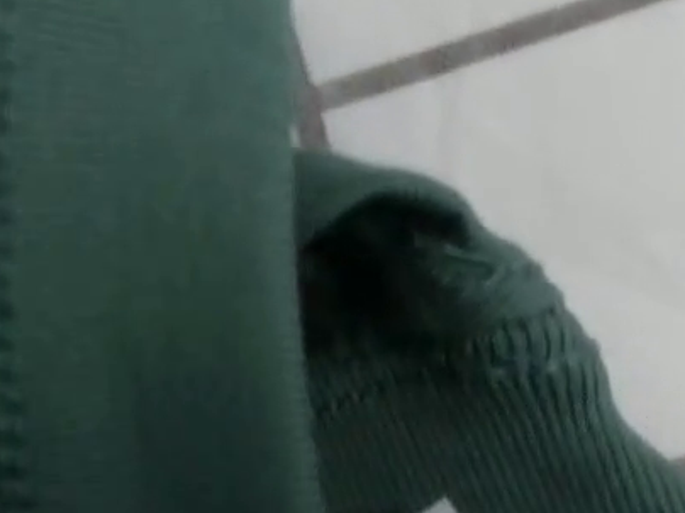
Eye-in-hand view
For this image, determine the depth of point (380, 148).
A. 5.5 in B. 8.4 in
A.
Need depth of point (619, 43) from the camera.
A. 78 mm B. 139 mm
B.
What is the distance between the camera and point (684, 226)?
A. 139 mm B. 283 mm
A.
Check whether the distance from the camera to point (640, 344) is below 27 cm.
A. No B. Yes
B.
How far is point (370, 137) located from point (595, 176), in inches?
0.8 in.
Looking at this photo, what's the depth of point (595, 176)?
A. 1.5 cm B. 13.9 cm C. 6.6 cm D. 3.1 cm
B.
